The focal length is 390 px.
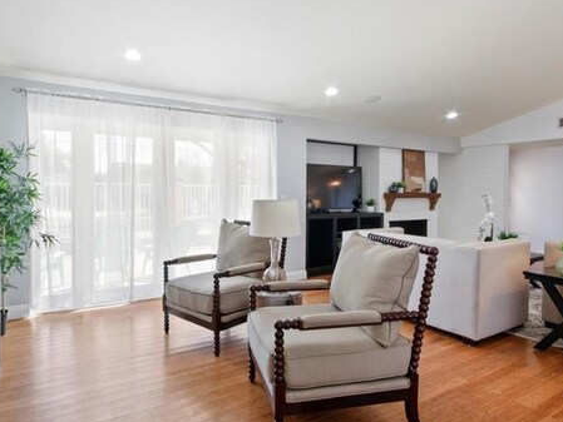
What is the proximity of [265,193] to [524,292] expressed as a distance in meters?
3.01

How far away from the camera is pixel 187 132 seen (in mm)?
4561

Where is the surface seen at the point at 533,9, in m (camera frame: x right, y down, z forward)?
(2.29, -1.84, 3.67)

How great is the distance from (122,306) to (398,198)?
15.6ft

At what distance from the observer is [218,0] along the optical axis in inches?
115

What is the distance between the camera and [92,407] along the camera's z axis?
222 cm

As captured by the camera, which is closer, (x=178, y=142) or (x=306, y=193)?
(x=178, y=142)

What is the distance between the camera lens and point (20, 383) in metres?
2.46

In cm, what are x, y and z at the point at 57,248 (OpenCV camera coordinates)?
(-225, 38, 382)

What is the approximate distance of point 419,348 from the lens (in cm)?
205

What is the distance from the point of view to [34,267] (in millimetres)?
3752

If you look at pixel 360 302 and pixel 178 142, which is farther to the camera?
pixel 178 142

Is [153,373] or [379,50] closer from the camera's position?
[153,373]

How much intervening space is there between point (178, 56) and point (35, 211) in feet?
6.62

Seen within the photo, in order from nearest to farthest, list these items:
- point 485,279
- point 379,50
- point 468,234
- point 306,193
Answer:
point 485,279 → point 379,50 → point 306,193 → point 468,234

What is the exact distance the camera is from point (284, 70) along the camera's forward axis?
4.22 meters

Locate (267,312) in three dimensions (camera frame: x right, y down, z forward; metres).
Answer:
(-0.09, 0.62, 2.40)

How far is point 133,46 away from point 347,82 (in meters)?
2.47

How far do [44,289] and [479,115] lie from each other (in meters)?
6.65

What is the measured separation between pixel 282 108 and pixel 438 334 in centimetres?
335

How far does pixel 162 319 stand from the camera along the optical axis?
3761 mm

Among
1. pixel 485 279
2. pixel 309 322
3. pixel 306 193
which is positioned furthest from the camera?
pixel 306 193

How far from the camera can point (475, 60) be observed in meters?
4.52
